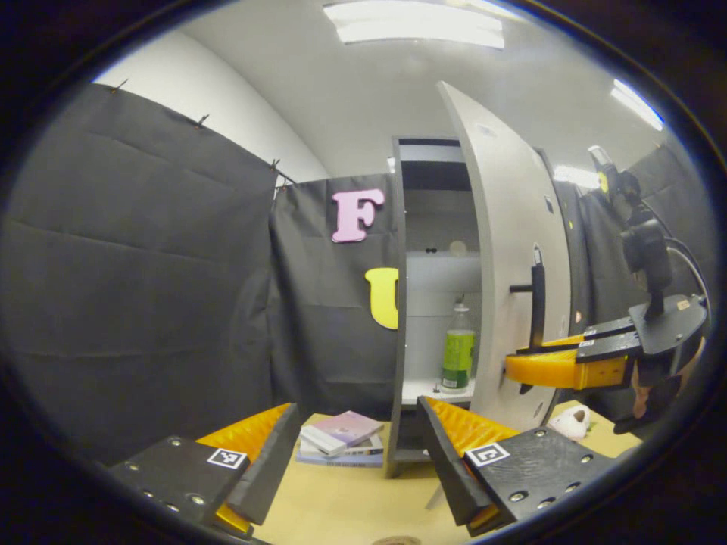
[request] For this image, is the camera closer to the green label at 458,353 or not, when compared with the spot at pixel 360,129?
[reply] Yes
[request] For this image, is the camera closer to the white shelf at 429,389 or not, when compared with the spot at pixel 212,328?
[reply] Yes
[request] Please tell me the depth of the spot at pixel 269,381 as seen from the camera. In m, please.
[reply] 1.037
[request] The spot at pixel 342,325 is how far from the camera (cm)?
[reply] 114.9
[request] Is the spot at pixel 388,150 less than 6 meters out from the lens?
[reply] Yes
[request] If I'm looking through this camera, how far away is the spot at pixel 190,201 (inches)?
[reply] 31.9
